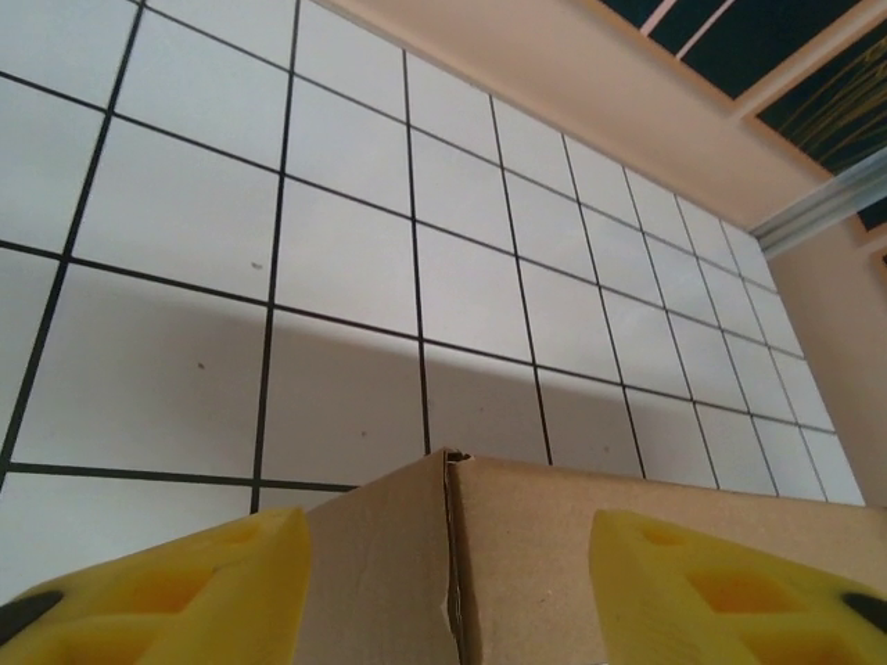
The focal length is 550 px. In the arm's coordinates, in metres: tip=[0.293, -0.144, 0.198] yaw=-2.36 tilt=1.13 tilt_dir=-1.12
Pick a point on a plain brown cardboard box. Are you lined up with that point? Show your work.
Plain brown cardboard box: pixel (458, 553)
Going straight down, the gripper lands at: (190, 618)
Gap right in the image ≈ 0.029 m
Gap up in the image ≈ 0.005 m
Image right, in the arm's axes = (cos(yaw), sin(yaw)) = (cos(-2.36), sin(-2.36)) = (-0.710, -0.704)
Image up, in the arm's axes = (-sin(yaw), cos(yaw)) = (0.704, -0.710)
Move = gap right * image right + gap up * image up = 0.029 * (-0.710, -0.704) + 0.005 * (0.704, -0.710) = (-0.017, -0.024) m
New position = tip + move = (0.293, -0.144) + (-0.017, -0.024) = (0.276, -0.168) m
Distance to move = sqrt((-0.017)^2 + (-0.024)^2) = 0.029 m
Lined up (within 0.02 m)? 0.029 >= 0.02, so no
